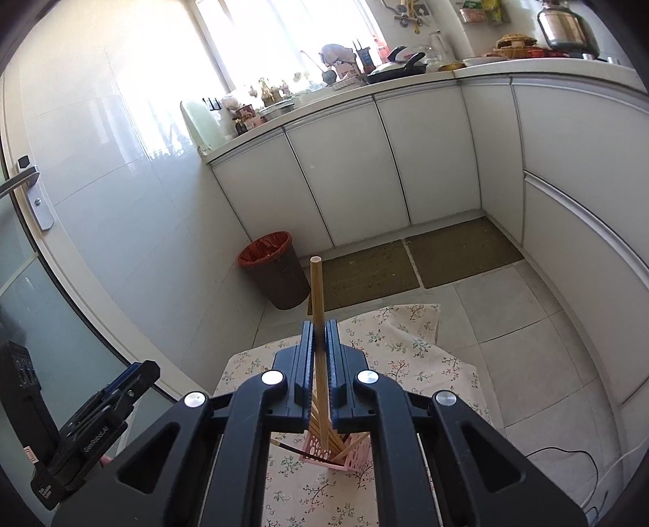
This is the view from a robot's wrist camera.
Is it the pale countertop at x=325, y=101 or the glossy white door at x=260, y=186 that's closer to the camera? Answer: The pale countertop
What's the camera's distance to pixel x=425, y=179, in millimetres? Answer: 1032mm
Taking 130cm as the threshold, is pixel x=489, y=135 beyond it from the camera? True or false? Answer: False
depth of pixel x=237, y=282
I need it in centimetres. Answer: 108.9cm
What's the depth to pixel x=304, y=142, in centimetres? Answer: 97.7cm
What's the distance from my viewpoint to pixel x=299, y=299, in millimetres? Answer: 1178mm
